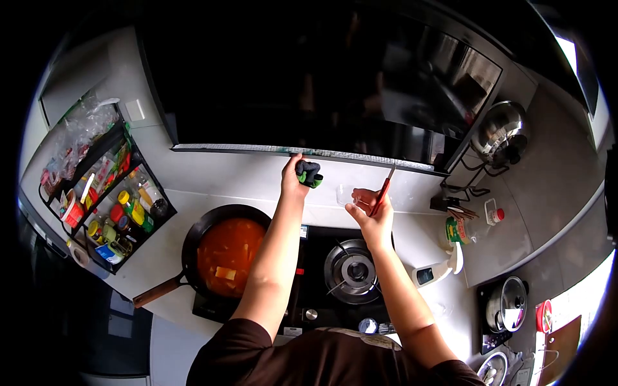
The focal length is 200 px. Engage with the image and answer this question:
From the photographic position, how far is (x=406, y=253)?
2.453 feet

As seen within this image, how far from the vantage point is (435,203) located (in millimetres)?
780

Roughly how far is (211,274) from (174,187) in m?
0.569

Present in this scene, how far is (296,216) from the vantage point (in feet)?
1.447

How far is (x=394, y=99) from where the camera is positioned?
1.405m

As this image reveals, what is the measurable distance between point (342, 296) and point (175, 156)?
0.923m

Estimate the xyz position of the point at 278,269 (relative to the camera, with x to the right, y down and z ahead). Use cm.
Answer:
(-7.9, 14.3, 35.4)

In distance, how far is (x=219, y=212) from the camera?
0.623m

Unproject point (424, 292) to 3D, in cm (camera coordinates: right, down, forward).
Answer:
(41.6, 38.8, 63.3)

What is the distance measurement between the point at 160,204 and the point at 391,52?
235.2 cm

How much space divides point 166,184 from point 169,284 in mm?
604

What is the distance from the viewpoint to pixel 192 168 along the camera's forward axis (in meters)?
0.772

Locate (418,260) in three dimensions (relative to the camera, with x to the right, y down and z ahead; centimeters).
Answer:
(41.3, 27.5, 71.6)

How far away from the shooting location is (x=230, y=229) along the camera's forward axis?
0.617 meters

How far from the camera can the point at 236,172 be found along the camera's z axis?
0.797 metres

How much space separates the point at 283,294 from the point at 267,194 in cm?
58.5

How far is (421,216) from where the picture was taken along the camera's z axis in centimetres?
81.2

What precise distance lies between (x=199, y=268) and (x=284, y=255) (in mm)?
356
